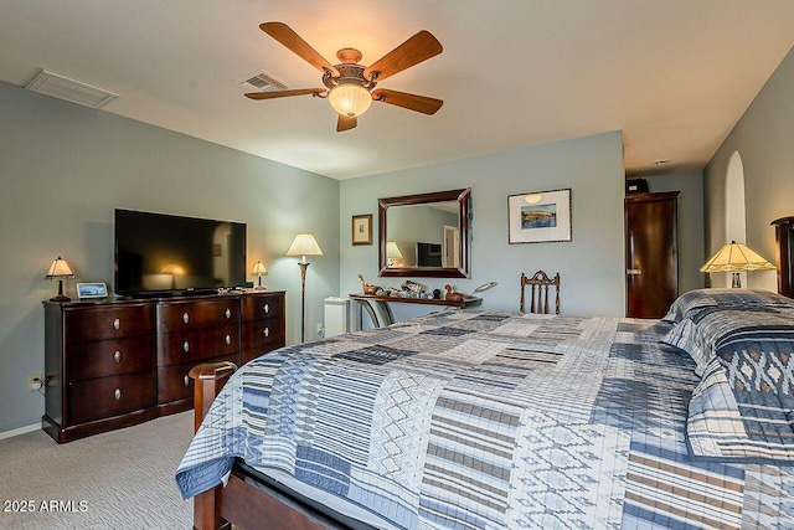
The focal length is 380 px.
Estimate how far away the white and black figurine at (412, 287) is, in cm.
479.7
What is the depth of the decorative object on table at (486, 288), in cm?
424.6
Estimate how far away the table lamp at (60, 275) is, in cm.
275.4
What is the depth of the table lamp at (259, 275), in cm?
418.4
